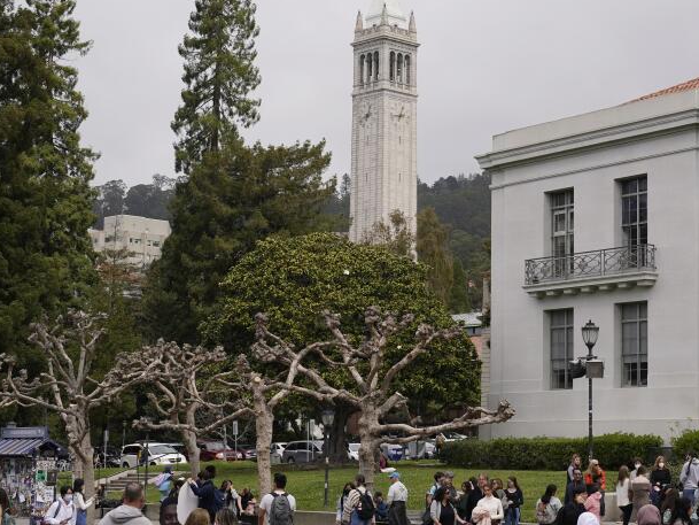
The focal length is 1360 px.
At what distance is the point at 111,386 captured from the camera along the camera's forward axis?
4001 cm

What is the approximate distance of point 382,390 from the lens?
37590mm

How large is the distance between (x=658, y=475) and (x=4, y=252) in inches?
1213

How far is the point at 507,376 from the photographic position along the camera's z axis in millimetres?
46693

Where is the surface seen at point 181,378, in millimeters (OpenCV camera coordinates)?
(-4712, 3278, 38682)

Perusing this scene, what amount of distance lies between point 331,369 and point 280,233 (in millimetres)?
12621

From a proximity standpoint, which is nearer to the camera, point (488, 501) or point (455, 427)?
point (488, 501)

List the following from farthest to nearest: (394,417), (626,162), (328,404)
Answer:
(394,417) > (328,404) > (626,162)

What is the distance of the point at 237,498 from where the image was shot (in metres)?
23.8

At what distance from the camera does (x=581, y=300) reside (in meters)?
44.4

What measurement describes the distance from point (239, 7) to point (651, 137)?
3227cm

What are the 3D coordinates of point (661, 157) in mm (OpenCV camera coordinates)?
(9807, -3290, 42295)

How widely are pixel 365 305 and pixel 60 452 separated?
12457mm

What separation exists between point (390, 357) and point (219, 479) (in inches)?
294

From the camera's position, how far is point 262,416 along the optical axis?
33.2m

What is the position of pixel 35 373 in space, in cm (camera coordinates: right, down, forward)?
(-1143, 407, 5035)

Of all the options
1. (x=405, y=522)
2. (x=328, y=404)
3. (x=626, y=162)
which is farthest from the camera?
(x=328, y=404)

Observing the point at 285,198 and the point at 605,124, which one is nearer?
the point at 605,124

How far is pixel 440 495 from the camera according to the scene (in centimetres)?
2422

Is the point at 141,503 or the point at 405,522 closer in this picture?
the point at 141,503

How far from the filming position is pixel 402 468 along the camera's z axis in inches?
1775

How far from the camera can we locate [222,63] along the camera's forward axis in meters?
67.9

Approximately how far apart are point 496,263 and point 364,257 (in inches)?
238
